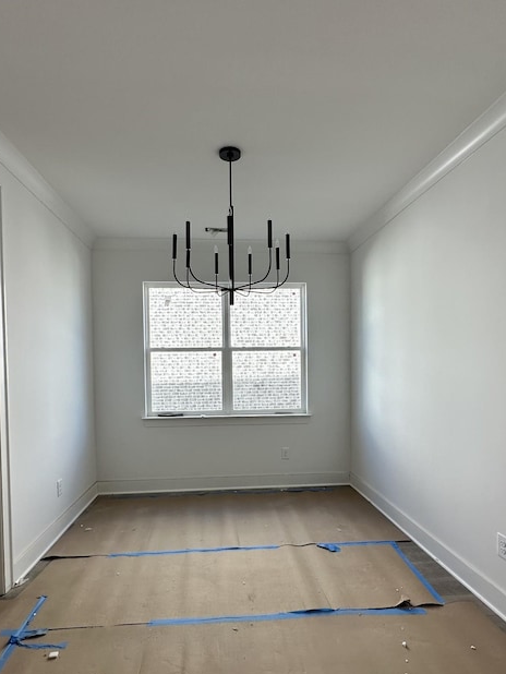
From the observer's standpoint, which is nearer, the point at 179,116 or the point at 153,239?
the point at 179,116

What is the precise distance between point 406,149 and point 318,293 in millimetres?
2072

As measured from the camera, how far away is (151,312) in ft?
15.2

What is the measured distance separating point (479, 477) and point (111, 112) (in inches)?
108

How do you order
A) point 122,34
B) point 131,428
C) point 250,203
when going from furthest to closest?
1. point 131,428
2. point 250,203
3. point 122,34

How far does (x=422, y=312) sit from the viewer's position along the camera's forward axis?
316cm

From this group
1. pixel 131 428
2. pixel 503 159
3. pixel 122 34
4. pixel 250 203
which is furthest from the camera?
pixel 131 428

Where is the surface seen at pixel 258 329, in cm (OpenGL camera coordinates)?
(6, 6, -473)

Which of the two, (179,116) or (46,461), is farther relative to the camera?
(46,461)

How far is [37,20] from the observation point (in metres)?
1.74

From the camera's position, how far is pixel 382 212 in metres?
3.85

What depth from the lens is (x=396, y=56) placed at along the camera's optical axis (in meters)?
1.98

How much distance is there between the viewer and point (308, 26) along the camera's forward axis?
5.93 ft

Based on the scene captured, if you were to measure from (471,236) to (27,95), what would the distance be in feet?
7.92

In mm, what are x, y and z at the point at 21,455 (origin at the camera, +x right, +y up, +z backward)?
(-1444, -743, -2677)

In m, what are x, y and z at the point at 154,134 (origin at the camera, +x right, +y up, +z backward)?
(-0.55, 1.10, -2.55)

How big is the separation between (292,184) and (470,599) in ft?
9.33

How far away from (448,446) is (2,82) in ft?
10.0

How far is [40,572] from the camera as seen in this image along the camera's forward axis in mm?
2671

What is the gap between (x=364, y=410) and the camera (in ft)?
14.1

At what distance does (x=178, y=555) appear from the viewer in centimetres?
290

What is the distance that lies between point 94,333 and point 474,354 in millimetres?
3480

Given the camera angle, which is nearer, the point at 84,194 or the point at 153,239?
the point at 84,194
